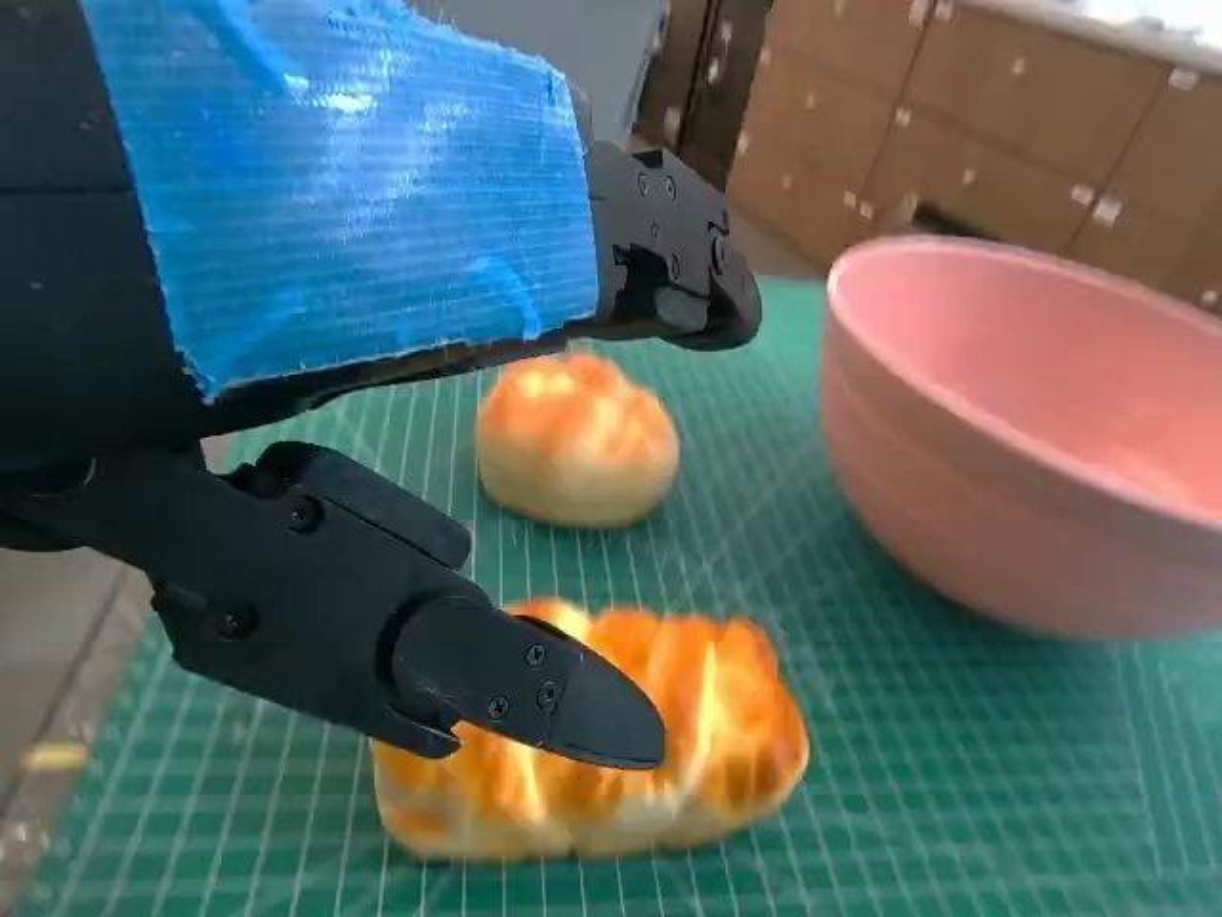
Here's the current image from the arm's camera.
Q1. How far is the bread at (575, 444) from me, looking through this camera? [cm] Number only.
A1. 26.5

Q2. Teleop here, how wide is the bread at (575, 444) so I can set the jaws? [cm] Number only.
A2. 7.6

